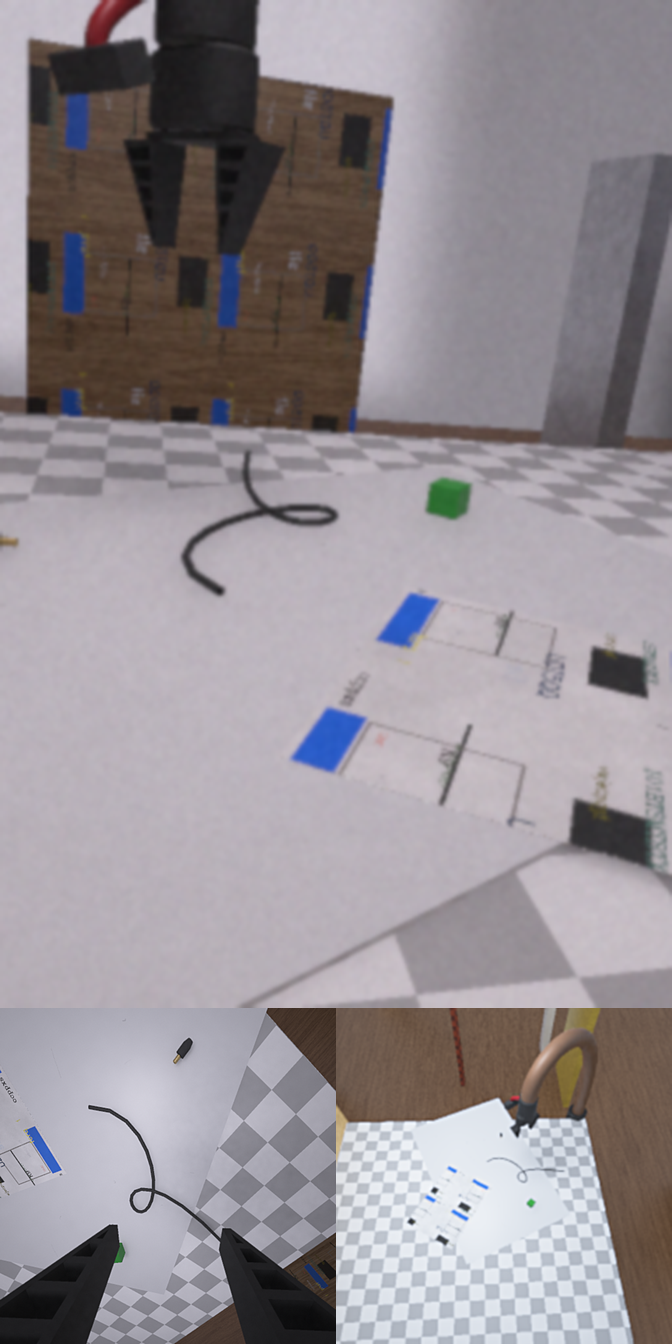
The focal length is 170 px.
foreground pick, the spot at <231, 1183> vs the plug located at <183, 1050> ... the plug located at <183, 1050>
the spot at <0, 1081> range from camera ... 24.7 cm
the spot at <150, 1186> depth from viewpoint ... 29.6 cm
